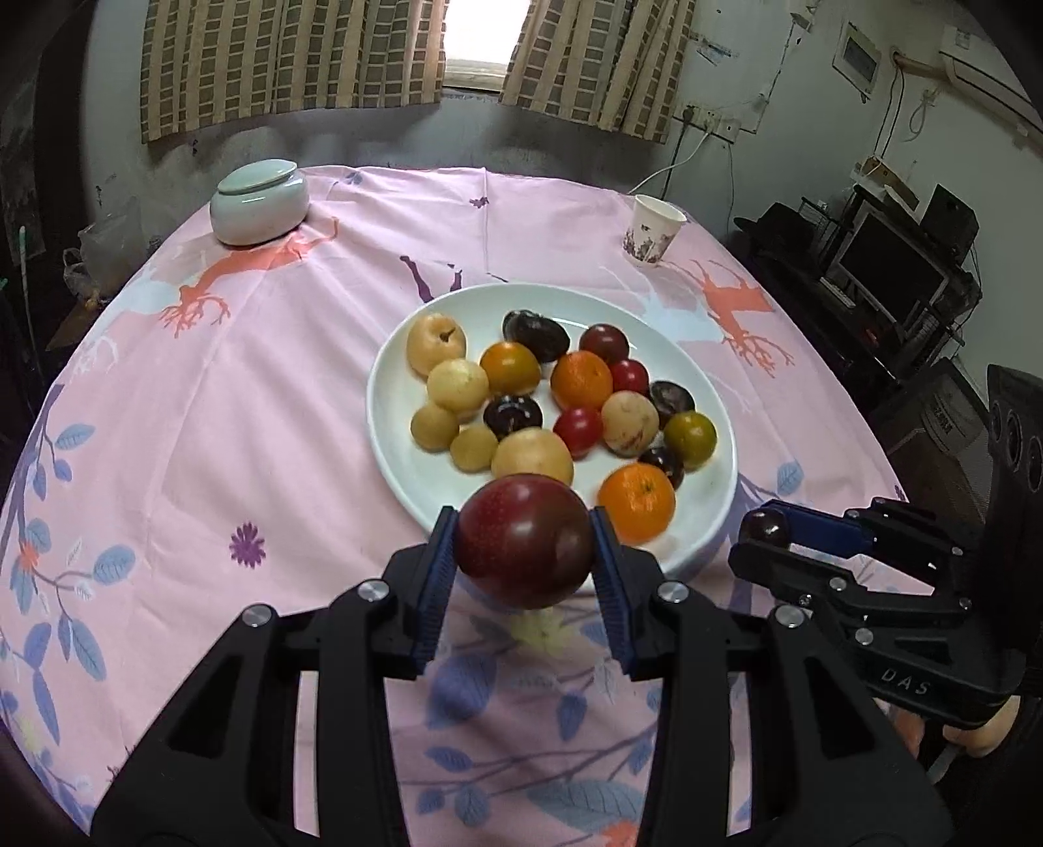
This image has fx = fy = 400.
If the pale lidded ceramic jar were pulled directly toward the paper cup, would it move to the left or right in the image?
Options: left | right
right
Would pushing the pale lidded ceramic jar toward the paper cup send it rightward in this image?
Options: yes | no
yes
